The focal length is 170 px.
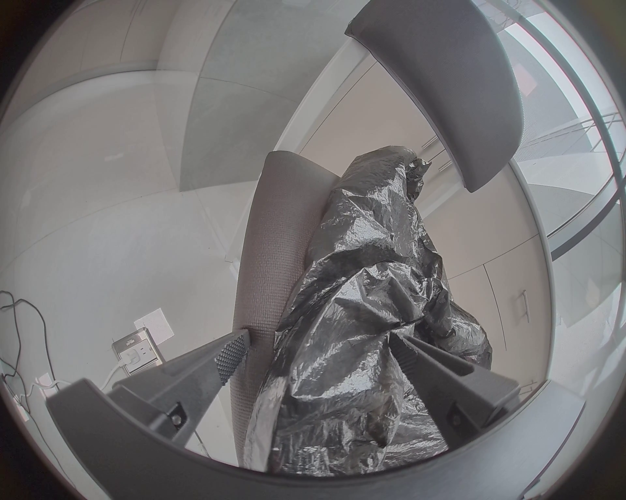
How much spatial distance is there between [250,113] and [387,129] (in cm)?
44.1

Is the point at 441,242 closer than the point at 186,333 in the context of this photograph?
No

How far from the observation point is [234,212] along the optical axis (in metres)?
0.60

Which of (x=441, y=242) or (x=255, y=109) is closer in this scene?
(x=255, y=109)

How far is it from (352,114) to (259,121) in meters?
0.33

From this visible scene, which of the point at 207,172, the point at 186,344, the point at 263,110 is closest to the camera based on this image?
the point at 186,344

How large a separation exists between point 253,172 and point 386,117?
0.55 meters

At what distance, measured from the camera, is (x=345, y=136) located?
22.12 inches

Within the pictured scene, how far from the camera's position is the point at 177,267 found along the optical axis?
418mm

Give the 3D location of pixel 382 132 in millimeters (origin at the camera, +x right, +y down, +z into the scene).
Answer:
(238, -403, 476)

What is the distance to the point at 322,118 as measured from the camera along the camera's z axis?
1.896 feet

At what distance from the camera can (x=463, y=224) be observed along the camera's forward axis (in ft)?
1.39

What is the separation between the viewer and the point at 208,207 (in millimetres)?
549

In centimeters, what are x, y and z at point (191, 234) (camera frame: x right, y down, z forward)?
(-39.2, -5.2, 47.8)

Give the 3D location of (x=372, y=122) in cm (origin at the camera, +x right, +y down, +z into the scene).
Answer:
(20.8, -44.6, 48.1)

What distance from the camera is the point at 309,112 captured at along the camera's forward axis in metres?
0.18

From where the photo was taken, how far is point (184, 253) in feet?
1.45

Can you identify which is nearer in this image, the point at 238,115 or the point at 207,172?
the point at 238,115

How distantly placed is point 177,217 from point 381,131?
0.75 metres

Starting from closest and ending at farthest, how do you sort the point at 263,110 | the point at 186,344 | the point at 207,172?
the point at 186,344, the point at 263,110, the point at 207,172

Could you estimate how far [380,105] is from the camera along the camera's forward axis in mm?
438

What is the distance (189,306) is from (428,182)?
809mm

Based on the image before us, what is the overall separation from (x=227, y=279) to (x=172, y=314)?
19.4 centimetres
